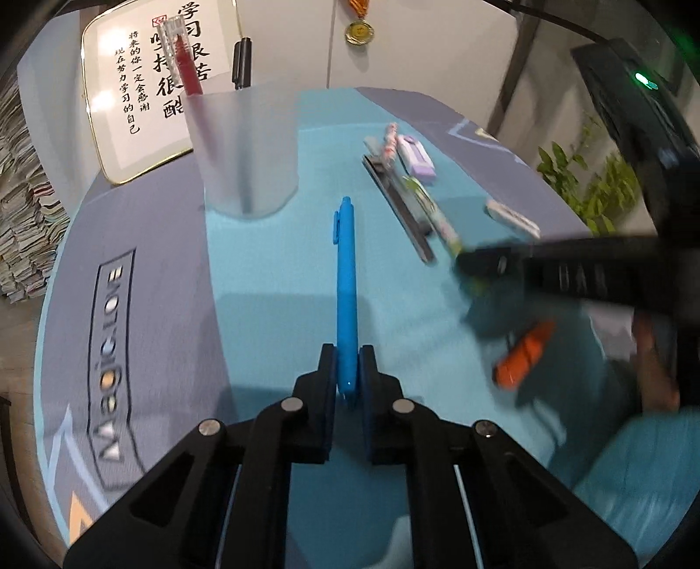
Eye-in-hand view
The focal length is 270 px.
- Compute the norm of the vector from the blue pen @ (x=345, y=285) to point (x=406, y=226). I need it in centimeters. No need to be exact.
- 7 cm
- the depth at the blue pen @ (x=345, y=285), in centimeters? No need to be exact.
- 14 cm
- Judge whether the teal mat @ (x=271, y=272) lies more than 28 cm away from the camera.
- Nope
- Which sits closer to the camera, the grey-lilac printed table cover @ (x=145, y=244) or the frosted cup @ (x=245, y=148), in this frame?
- The frosted cup
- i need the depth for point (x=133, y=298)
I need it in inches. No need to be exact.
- 5 in
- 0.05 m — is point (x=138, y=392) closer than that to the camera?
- Nope
